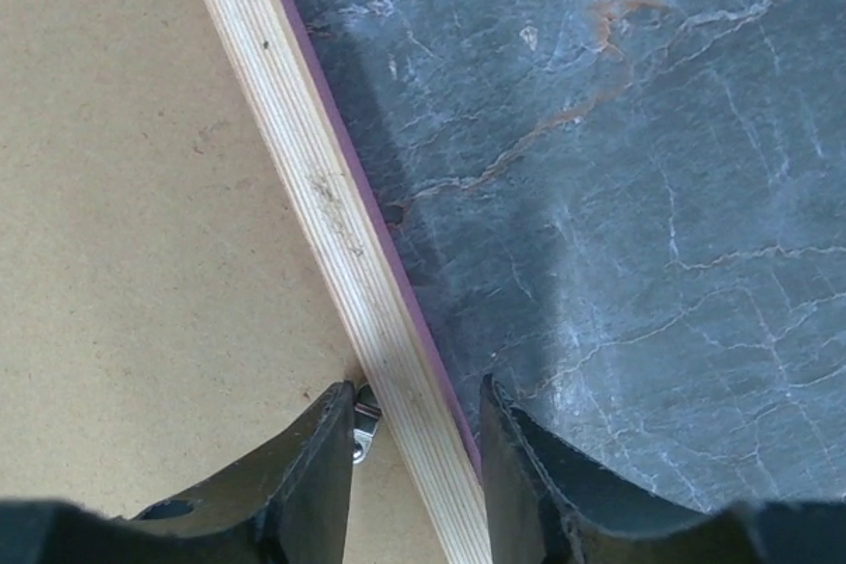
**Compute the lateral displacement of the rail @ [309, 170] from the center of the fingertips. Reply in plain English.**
2.5 cm to the left.

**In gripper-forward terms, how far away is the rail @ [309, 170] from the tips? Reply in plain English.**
About 3.7 cm.

